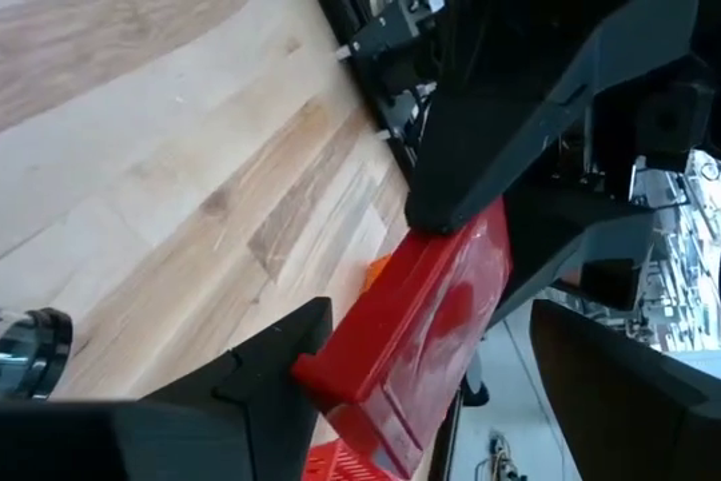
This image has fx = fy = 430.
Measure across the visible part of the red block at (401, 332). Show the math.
True size ≈ 4.5 cm
Endpoints: (343, 439), (458, 231)
Apparent size = sqrt((458 - 343)^2 + (439 - 231)^2) = 238 px
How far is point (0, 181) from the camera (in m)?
0.20
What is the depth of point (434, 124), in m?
0.10
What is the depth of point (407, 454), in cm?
8.4
